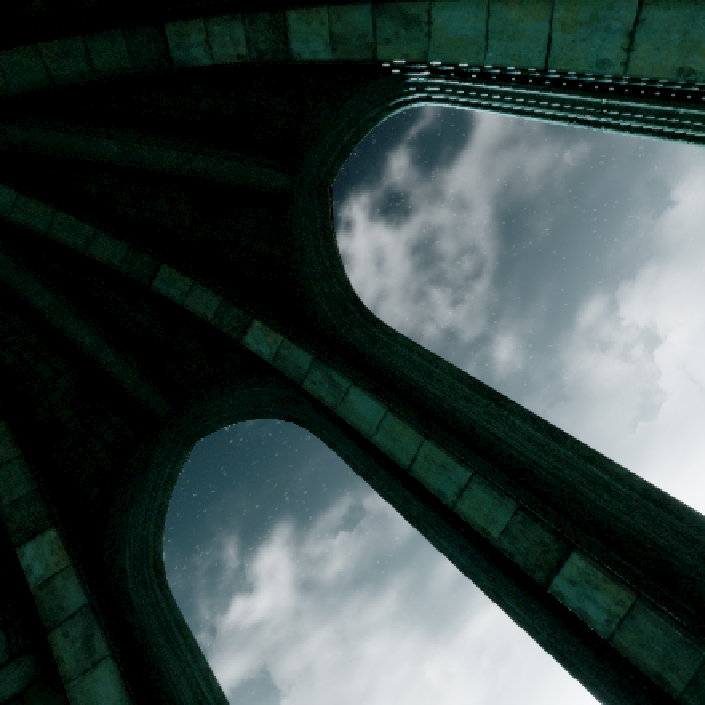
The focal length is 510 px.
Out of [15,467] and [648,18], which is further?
[15,467]

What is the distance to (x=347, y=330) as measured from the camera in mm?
5416

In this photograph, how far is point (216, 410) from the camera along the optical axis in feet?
19.7

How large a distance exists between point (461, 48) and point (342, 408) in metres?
3.10

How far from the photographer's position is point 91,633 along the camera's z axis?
447 centimetres

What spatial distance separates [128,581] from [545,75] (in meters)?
5.64

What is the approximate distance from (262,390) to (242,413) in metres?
0.44

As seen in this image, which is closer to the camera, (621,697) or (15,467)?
(621,697)

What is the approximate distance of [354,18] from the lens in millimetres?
3794

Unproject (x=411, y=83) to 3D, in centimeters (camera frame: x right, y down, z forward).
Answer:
(50, -239, 441)

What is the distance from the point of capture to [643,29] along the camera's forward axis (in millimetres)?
2707

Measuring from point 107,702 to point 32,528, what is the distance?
177 centimetres

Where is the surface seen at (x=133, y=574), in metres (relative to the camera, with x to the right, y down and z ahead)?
(-2.24, 2.23, 5.17)

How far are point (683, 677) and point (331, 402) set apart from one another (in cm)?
297

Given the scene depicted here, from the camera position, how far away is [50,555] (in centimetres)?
482

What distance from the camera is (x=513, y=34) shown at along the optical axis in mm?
3170

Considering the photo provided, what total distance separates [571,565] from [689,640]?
0.65 metres

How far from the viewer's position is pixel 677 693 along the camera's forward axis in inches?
129

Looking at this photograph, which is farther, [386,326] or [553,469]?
[386,326]

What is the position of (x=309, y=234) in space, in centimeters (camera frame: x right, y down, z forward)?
(-52, -136, 571)

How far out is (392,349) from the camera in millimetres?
5139

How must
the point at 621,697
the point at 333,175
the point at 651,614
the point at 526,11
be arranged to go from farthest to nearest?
1. the point at 333,175
2. the point at 621,697
3. the point at 651,614
4. the point at 526,11

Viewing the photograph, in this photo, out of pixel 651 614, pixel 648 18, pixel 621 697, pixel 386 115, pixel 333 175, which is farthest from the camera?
pixel 333 175
